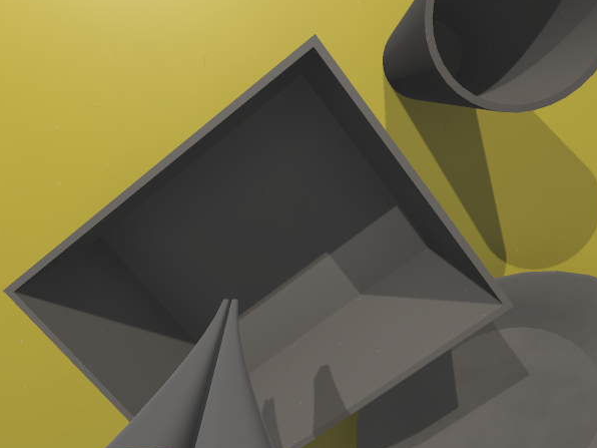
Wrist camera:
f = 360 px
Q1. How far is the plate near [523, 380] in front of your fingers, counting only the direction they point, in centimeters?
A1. 10.1 cm.

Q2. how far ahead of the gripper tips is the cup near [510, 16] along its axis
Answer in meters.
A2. Around 0.059 m to go.

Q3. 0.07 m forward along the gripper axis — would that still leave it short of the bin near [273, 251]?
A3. Yep

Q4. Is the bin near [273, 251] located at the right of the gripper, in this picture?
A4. Yep

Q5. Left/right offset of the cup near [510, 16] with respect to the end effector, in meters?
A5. Just about 0.137 m right.

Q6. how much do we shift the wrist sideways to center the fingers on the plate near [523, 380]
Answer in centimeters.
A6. Best guess: 19.9 cm right.

